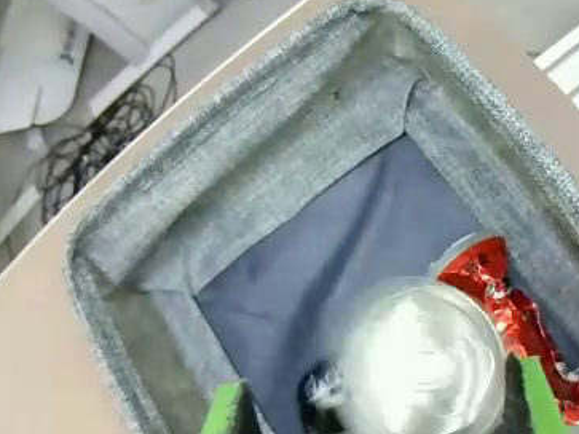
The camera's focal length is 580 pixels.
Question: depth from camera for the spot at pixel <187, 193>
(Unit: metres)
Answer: The camera is 0.308 m from the spot at pixel <187, 193>.

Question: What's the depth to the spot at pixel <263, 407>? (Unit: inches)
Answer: Maybe 12.4 in.

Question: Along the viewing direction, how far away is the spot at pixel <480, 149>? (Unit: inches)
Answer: 11.9 in.

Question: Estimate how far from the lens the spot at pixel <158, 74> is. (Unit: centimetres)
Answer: Approximately 144.9 cm.

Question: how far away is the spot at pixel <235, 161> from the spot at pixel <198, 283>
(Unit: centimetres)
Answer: The distance is about 8.3 cm.

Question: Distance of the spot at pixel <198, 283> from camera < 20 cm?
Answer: no

